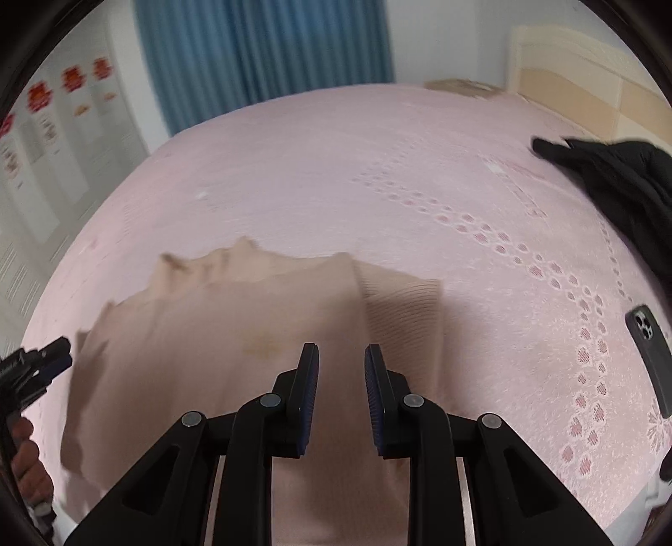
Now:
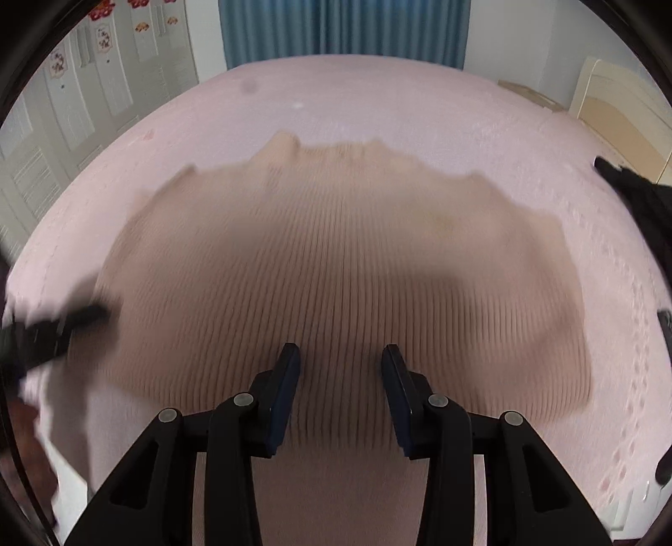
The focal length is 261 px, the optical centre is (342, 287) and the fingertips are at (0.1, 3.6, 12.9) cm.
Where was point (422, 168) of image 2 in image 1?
[283, 262]
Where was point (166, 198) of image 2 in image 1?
[96, 336]
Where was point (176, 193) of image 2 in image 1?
[102, 329]
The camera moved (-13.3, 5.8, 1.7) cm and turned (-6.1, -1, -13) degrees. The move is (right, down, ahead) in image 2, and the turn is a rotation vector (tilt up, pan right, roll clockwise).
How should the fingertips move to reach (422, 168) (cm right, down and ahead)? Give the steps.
In image 1: (283, 262)
Lens distortion: too large to triangulate
Depth: about 22.8 cm
Right of the camera: about 7.9 cm
Down from the camera: about -11.7 cm
Offset = (right, down, depth) - fingertips = (7.9, -11.7, 22.8) - (0.1, 3.6, 12.9) = (7.8, -15.3, 9.9) cm
Between the fingers? no
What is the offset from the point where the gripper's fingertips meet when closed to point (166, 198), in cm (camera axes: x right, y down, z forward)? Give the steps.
In image 1: (96, 336)
Lens distortion: too large to triangulate
Depth: about 19.3 cm
Right of the camera: about -16.5 cm
Down from the camera: about -8.4 cm
Offset = (right, down, depth) - fingertips = (-16.5, -8.4, 19.3) - (0.1, 3.6, 12.9) = (-16.6, -12.0, 6.4) cm
Between the fingers? no
